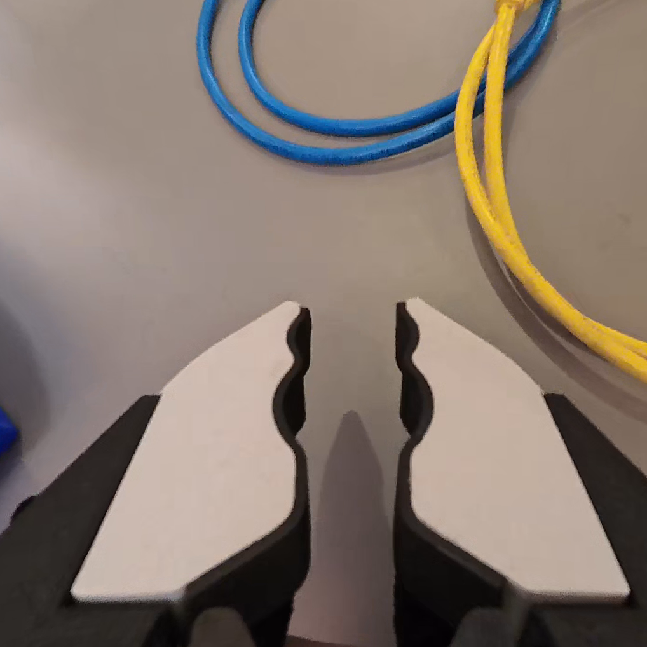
Assess if the spot at pixel [353, 35] is at a larger distance from the camera than the grey counter near [26, 105]. (yes/no)
Answer: No.
Depth of the spot at pixel [25, 388] from the viewer? Roughly is fine.
Answer: 22 centimetres.
Can you tell how far the spot at pixel [513, 101] is from the camera? Roughly is fine.
Answer: 20 centimetres.
Length of the straight line joining the grey counter near [26, 105] and the spot at pixel [25, 388]? Roughly is fine.
Answer: 16 centimetres.
